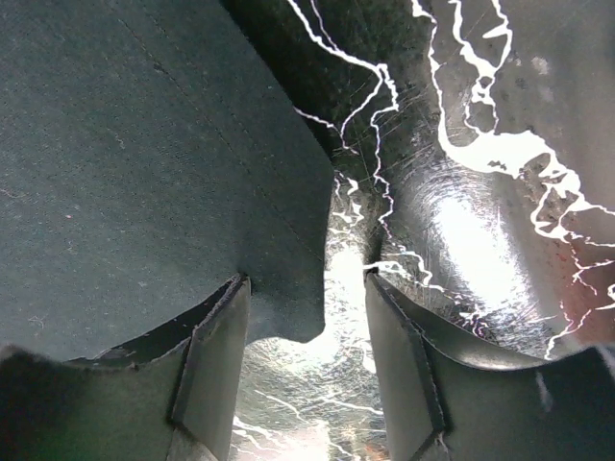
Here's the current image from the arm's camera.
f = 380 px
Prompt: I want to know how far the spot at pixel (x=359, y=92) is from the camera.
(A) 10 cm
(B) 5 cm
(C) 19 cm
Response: A

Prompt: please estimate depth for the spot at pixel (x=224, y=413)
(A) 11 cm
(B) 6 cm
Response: A

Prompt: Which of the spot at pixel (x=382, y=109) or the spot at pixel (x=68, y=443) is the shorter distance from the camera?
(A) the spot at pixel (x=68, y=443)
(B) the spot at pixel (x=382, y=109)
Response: A

